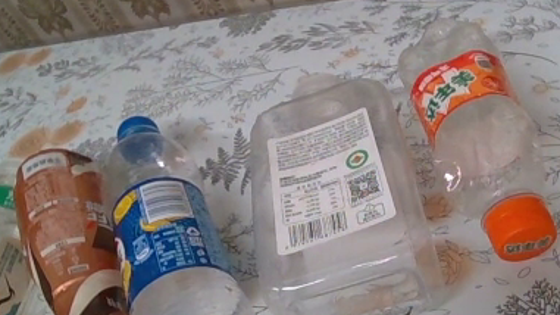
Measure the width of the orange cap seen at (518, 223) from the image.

2.9 centimeters

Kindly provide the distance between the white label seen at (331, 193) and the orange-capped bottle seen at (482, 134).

8.0 centimeters

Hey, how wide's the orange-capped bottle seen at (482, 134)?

5.1 centimeters

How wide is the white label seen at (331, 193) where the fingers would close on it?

5.8 centimeters

